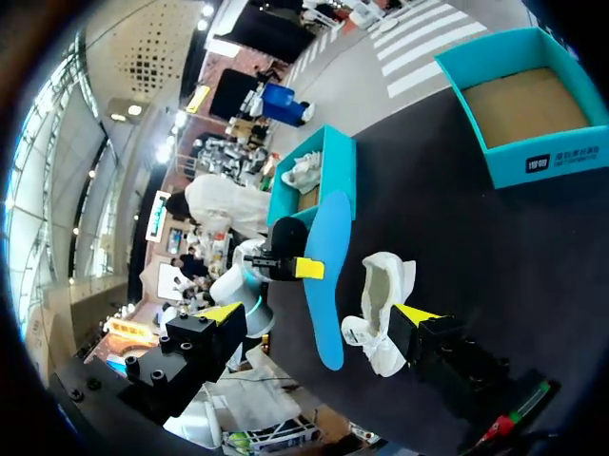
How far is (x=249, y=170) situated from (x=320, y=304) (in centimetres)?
467.4

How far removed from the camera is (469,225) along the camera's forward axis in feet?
1.07

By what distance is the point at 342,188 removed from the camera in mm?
584

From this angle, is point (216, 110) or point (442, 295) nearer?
point (442, 295)

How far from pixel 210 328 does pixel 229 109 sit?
22.936ft

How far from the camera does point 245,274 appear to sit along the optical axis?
0.45 meters

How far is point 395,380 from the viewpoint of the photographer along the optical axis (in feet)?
1.20

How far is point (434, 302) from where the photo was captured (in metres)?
0.36

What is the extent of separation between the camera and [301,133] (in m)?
2.99

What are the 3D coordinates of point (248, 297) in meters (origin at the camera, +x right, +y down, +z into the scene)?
(-0.160, 0.149, 0.429)

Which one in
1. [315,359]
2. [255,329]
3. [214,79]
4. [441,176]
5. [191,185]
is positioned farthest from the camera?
[214,79]

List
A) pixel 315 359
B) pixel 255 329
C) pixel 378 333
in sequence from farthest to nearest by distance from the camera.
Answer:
1. pixel 315 359
2. pixel 255 329
3. pixel 378 333

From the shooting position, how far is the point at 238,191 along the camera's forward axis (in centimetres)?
140.7

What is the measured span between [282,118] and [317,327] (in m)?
3.36

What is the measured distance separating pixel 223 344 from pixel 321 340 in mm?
225

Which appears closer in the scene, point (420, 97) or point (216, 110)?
point (420, 97)

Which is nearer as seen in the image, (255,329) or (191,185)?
(255,329)

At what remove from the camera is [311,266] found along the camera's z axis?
259mm

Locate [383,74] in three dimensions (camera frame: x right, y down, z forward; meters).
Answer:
(0.741, -1.792, 1.633)

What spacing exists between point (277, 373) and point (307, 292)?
3.087 ft

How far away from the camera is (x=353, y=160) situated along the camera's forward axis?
638 millimetres

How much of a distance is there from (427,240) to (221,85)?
22.697 ft

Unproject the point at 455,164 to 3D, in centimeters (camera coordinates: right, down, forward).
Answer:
(31.6, -15.9, 36.3)
